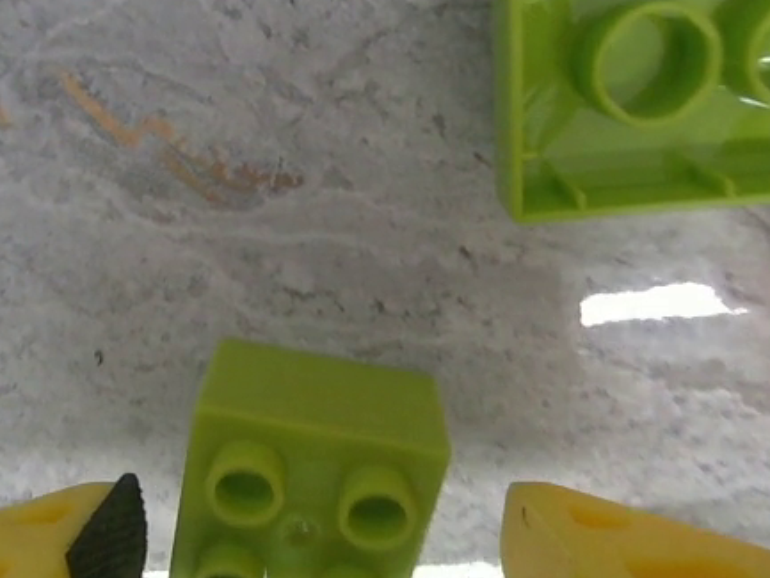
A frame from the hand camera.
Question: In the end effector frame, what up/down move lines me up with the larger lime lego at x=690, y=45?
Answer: 6.0 cm up

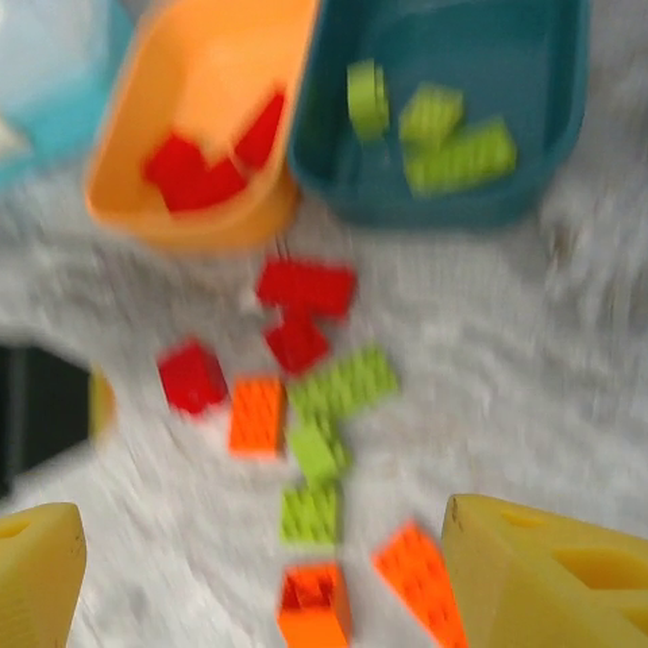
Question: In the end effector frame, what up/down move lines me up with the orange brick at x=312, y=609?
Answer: 17.5 cm down

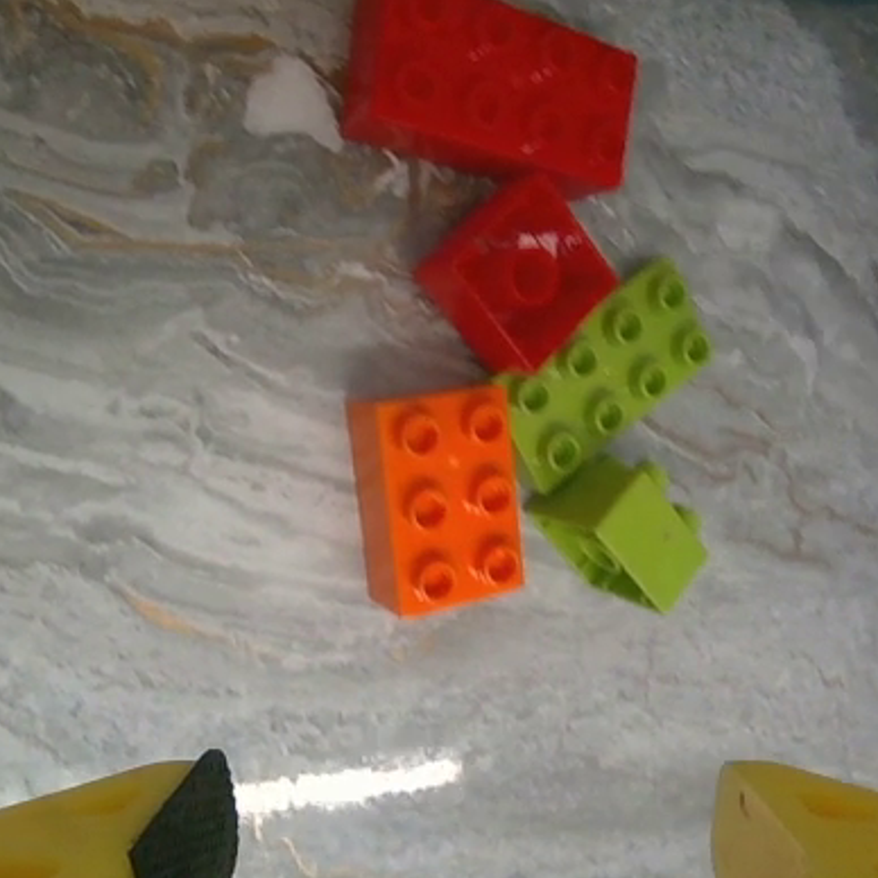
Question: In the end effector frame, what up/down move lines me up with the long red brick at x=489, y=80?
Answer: 6.7 cm up

